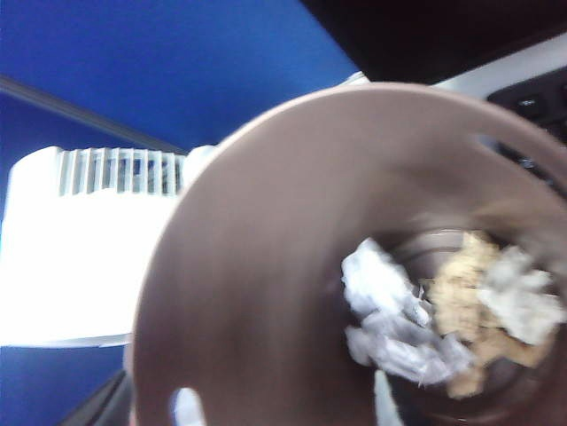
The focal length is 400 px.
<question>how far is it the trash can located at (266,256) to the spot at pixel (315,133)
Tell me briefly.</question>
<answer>Straight line: 10.0 centimetres.</answer>
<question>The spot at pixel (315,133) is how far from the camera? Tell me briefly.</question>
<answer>19.4 centimetres or so.</answer>
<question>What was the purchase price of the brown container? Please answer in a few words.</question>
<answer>The photo cannot tell.</answer>
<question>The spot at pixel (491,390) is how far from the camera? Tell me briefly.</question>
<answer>About 33.2 centimetres.</answer>
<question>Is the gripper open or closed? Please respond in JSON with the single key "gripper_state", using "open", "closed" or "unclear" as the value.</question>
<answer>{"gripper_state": "unclear"}</answer>
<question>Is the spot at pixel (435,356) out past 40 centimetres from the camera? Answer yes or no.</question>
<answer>no</answer>
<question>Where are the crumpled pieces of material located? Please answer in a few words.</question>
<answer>Inside the brown container.</answer>
